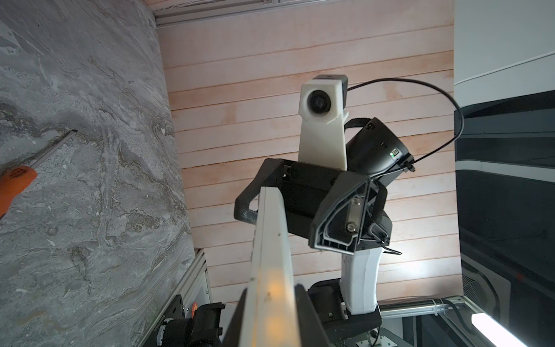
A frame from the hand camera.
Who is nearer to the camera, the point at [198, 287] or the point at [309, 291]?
point at [309, 291]
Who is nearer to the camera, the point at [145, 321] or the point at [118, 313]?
point at [118, 313]
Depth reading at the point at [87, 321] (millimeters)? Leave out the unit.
318
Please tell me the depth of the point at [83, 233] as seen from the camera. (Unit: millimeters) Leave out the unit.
330
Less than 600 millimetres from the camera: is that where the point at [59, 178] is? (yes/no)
Yes.
